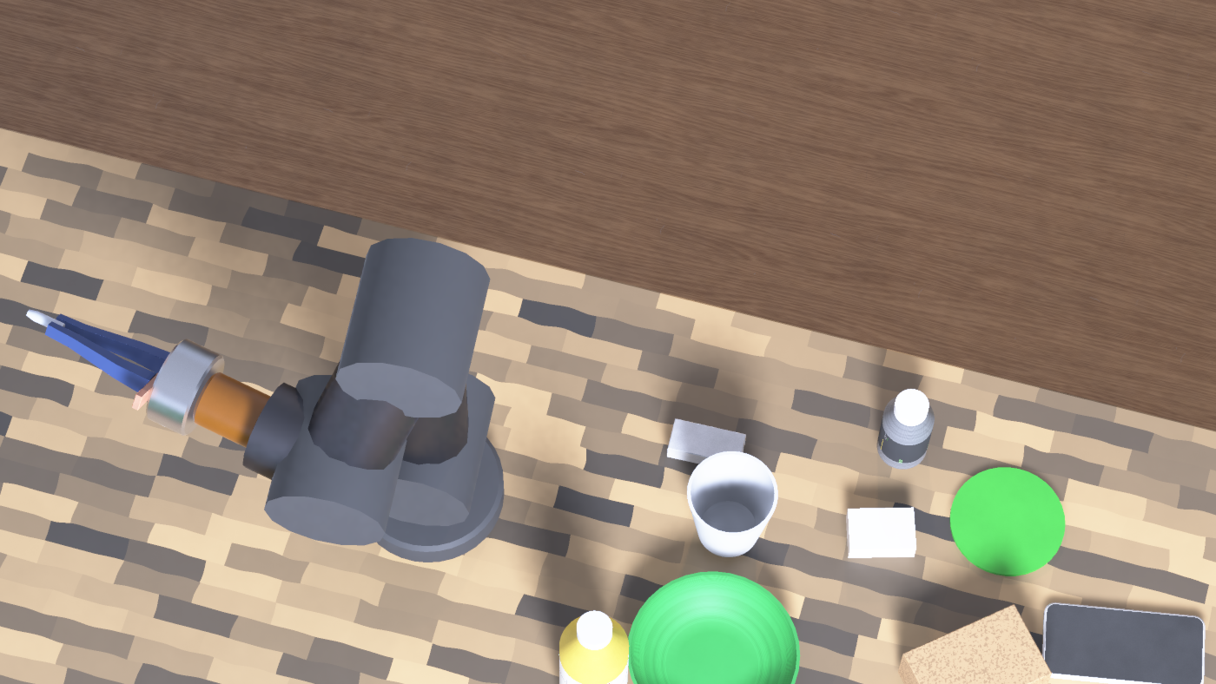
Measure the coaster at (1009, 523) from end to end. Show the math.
Real span ≈ 10.3 cm
Edges: (967, 481), (1048, 562)
Span in pixels = √((1048 - 967)² + (562 - 481)²) = 115 px
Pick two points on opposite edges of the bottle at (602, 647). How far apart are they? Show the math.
Real span ≈ 5.8 cm
Edges: (559, 647), (628, 647)
Span in pixels = 628 - 559 = 69 px
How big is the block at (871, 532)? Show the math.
Real span ≈ 6.0 cm
Edges: (847, 533), (915, 532)
Span in pixels = √((915 - 847)² + (533 - 532)²) = 68 px
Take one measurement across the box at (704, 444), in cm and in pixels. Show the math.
Real span ≈ 5.6 cm
Edges: (671, 437), (732, 451)
Span in pixels = √((732 - 671)² + (451 - 437)²) = 63 px
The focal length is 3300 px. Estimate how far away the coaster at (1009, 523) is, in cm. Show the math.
Distance = focal length · real span / span in pixels = 3300 · 10.3 / 115 = 295.6 cm
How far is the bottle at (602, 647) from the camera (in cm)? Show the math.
Distance = focal length · real span / span in pixels = 3300 · 5.8 / 69 = 277.4 cm
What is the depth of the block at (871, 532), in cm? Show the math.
Distance = focal length · real span / span in pixels = 3300 · 6.0 / 68 = 291.2 cm
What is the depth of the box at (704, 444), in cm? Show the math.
Distance = focal length · real span / span in pixels = 3300 · 5.6 / 63 = 293.3 cm
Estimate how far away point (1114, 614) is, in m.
2.924
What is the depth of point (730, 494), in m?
2.958
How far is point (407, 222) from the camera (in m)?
3.805
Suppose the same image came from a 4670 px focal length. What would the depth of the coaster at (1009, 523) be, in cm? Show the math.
Distance = focal length · real span / span in pixels = 4670 · 10.3 / 115 = 418.3 cm
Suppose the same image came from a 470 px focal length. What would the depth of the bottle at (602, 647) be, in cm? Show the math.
Distance = focal length · real span / span in pixels = 470 · 5.8 / 69 = 39.5 cm
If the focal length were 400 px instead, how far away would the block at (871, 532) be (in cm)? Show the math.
Distance = focal length · real span / span in pixels = 400 · 6.0 / 68 = 35.3 cm
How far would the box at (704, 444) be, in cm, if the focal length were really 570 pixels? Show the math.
Distance = focal length · real span / span in pixels = 570 · 5.6 / 63 = 50.7 cm
